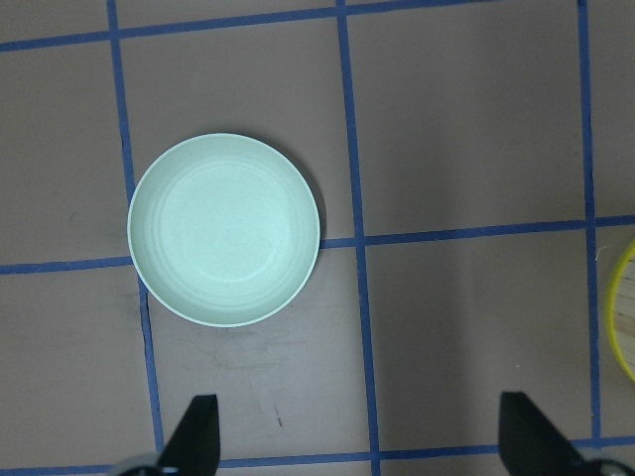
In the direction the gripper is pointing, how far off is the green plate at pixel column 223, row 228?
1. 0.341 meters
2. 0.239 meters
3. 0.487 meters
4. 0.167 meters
1

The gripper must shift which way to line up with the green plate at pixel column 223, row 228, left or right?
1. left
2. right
1

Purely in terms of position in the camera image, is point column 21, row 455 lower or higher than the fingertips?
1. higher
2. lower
2

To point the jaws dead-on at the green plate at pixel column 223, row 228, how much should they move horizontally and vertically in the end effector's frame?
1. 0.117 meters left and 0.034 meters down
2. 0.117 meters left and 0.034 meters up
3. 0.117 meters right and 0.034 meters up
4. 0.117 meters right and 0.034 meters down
2

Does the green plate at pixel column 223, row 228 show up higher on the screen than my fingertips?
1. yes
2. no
1

